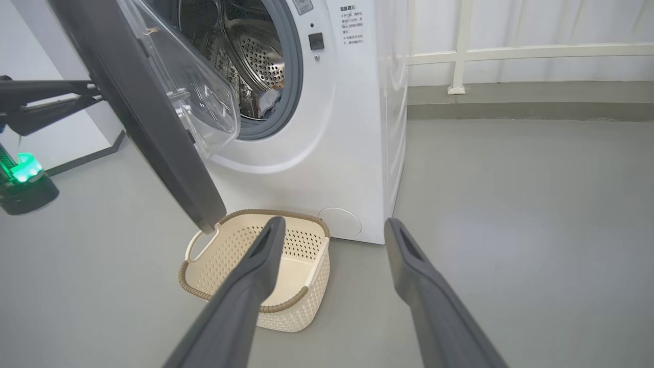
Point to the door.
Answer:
(153,128)

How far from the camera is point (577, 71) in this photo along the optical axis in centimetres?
93.2

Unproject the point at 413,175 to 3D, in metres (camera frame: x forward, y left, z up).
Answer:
(0.800, -0.279, 0.023)

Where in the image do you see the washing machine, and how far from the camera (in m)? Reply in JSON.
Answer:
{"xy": [352, 153], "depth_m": 0.446}

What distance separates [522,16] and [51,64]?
6.310ft

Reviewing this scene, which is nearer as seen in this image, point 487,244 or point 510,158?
point 487,244

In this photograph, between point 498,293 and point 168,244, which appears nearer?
point 498,293

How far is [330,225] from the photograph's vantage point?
0.59 metres

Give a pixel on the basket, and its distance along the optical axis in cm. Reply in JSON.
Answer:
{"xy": [286, 307], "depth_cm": 37.8}

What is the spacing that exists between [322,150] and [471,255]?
0.39 meters

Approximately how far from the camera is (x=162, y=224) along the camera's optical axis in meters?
0.83

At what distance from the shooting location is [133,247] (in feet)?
2.50

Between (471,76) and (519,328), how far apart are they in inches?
39.53

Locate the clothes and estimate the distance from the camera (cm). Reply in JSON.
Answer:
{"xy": [265, 105], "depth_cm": 61.5}

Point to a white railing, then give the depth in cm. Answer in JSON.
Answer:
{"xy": [463, 51], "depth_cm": 91.9}

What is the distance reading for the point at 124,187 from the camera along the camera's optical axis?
43.31 inches

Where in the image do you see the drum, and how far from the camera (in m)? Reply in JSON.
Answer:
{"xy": [255, 55], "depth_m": 0.686}

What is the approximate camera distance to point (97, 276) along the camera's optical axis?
68.8cm

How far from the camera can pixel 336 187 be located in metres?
0.51

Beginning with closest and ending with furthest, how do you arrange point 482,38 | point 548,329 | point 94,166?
1. point 548,329
2. point 482,38
3. point 94,166

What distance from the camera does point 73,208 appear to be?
3.411 ft

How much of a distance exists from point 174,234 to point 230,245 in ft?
1.04

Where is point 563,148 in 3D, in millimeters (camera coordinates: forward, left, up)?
(775, -763, 109)
